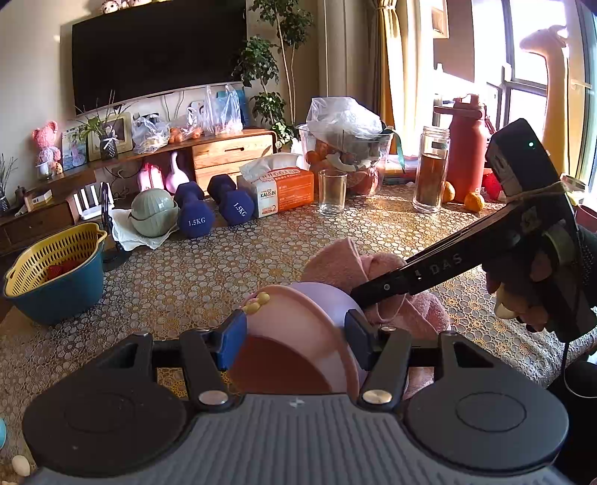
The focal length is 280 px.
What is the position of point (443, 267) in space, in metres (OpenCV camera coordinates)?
(0.095, 0.012, 0.161)

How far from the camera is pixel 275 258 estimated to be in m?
0.401

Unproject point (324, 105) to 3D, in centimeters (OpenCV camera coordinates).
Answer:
(5.6, -27.8, 48.9)

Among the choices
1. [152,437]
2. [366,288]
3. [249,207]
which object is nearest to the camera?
[152,437]

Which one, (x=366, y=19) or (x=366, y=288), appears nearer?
(x=366, y=288)

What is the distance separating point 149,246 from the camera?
1.377 feet

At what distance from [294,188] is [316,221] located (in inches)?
3.18

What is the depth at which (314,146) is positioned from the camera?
0.605 metres

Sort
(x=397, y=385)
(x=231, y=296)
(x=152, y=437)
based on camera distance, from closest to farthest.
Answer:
(x=152, y=437) < (x=397, y=385) < (x=231, y=296)

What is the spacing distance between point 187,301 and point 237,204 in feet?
0.686

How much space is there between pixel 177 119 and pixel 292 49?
2.893 feet

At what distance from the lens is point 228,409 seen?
0.177 feet

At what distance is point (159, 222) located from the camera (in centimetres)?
44.0

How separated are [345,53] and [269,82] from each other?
1.746 ft

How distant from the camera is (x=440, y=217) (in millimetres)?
512

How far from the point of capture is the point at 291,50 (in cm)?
150.6

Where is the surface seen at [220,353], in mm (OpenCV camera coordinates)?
(-28, 39, 97)

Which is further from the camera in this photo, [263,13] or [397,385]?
[263,13]

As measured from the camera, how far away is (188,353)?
0.084m

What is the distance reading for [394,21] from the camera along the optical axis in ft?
3.975

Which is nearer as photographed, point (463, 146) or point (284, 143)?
point (463, 146)

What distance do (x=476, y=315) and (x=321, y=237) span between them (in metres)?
0.265

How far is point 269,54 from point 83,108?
4.090ft
